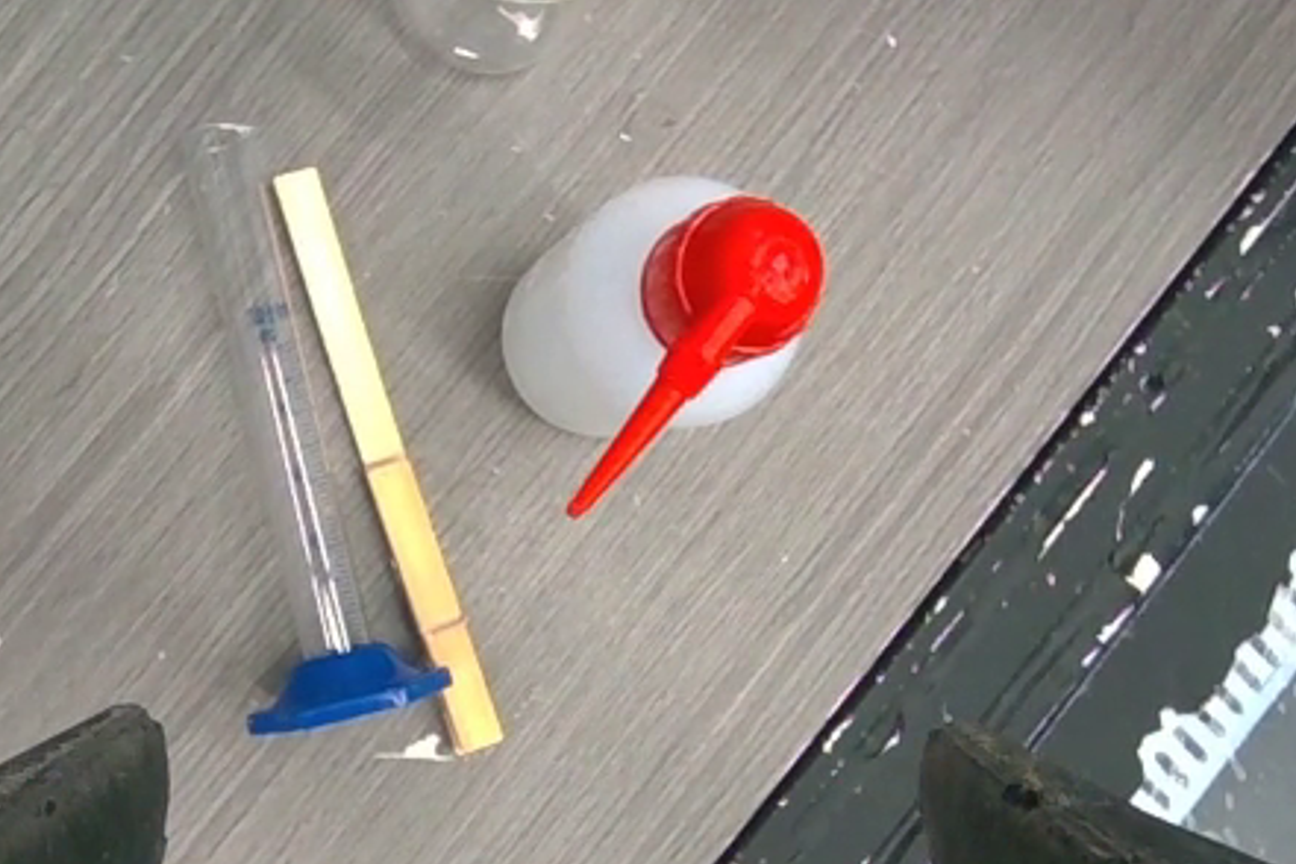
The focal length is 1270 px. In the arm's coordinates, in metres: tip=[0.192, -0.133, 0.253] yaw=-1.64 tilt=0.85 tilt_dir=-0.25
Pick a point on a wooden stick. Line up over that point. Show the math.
Wooden stick: pixel (418, 556)
Going straight down, the gripper lands at: (395, 606)
Offset right in the picture ≈ 0.006 m
Offset up in the picture ≈ 0.015 m
Picture right, in the arm's axes = (cos(yaw), sin(yaw)) = (cos(-1.64), sin(-1.64)) = (-0.069, -0.998)
Picture up, in the arm's axes = (-sin(yaw), cos(yaw)) = (0.998, -0.069)
Move = offset right * picture right + offset up * picture up = 0.006 * (-0.069, -0.998) + 0.015 * (0.998, -0.069) = (0.015, -0.007) m
Target = tip + move = (0.192, -0.133) + (0.015, -0.007) = (0.207, -0.140) m
Length of the move = sqrt(0.015^2 + (-0.007)^2) = 0.017 m
Lined up before moving (within 0.02 m)? 0.017 < 0.02, so yes
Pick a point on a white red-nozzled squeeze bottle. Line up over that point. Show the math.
White red-nozzled squeeze bottle: pixel (659, 307)
Going straight down, the gripper lands at: (395, 606)
Offset right in the picture ≈ 0.047 m
Offset up in the picture ≈ 0.069 m
Picture right, in the arm's axes = (cos(yaw), sin(yaw)) = (cos(-1.64), sin(-1.64)) = (-0.069, -0.998)
Picture up, in the arm's axes = (-sin(yaw), cos(yaw)) = (0.998, -0.069)
Move = offset right * picture right + offset up * picture up = 0.047 * (-0.069, -0.998) + 0.069 * (0.998, -0.069) = (0.066, -0.052) m
Target = tip + move = (0.192, -0.133) + (0.066, -0.052) = (0.258, -0.185) m
Length of the move = sqrt(0.066^2 + (-0.052)^2) = 0.084 m
Lined up before moving (within 0.02 m)? 0.084 >= 0.02, so no
